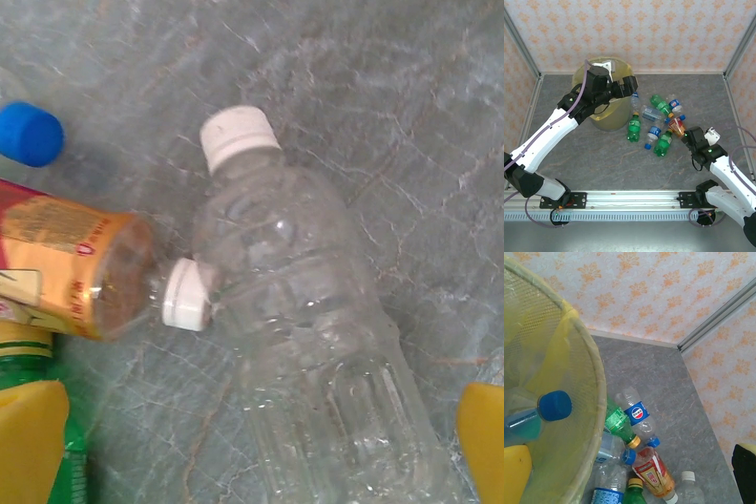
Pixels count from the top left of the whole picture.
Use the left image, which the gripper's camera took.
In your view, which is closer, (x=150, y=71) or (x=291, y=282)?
(x=291, y=282)

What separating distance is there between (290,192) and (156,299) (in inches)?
2.92

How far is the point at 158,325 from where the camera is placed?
0.205m

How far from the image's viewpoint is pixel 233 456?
183 mm

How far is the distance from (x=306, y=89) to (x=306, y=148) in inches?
1.25

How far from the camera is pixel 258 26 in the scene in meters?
0.219

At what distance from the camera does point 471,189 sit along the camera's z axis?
174 mm

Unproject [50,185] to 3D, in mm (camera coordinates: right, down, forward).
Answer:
(-116, -39, 239)

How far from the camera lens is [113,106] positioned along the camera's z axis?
237 millimetres

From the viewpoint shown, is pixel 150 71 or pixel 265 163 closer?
pixel 265 163

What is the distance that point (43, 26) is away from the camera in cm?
26.4

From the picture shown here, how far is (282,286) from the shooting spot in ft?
0.432

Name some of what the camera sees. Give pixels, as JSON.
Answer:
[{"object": "clear white-capped bottle", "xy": [311, 347]}]

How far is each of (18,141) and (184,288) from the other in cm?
11.6

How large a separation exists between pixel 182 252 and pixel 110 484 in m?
0.117

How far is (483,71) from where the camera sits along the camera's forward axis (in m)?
0.181

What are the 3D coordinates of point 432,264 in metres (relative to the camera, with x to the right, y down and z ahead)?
(0.077, 0.005, 0.173)

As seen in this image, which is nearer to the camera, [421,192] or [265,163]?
[265,163]
